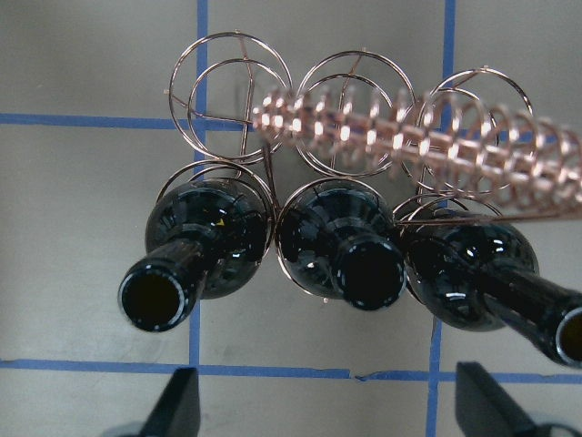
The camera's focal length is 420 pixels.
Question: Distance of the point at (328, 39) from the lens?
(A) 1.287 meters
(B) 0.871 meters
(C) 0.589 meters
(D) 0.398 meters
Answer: (D) 0.398 meters

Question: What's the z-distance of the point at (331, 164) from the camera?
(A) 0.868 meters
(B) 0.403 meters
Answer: (B) 0.403 meters

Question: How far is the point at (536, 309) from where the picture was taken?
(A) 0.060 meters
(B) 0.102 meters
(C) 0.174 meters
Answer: (C) 0.174 meters

